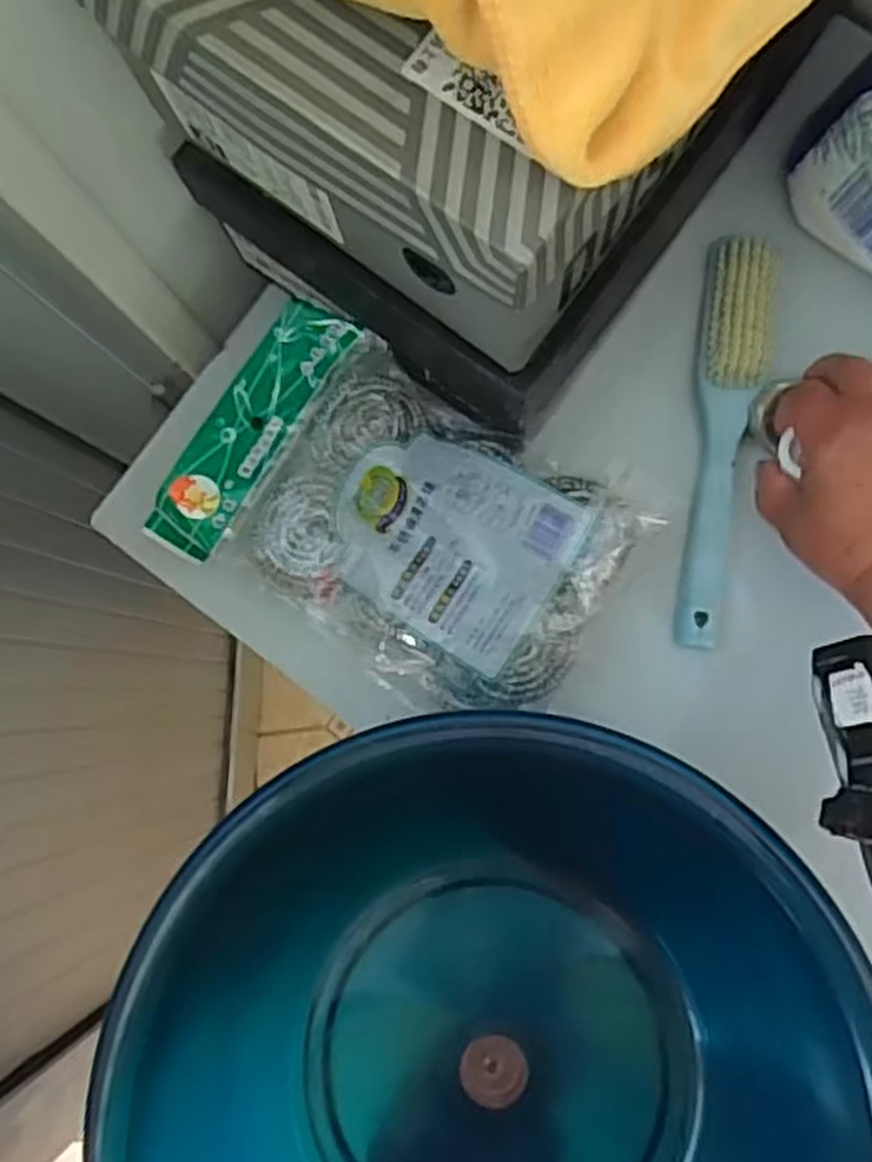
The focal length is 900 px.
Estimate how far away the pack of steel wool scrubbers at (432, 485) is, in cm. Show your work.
Edge pixels: (206, 415), (577, 651)
Physical size across the view: about 22.6 cm
Size in the image = sqrt((577 - 206)^2 + (651 - 415)^2) = 440 px
Depth = focal length * physical size / size in the image = 900 * 22.6 / 440 = 46.2 cm
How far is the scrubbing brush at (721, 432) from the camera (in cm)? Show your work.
Edge pixels: (742, 234), (708, 650)
Physical size across the view: about 22.4 cm
Size in the image = sqrt((742 - 708)^2 + (650 - 234)^2) = 417 px
Depth = focal length * physical size / size in the image = 900 * 22.4 / 417 = 48.3 cm
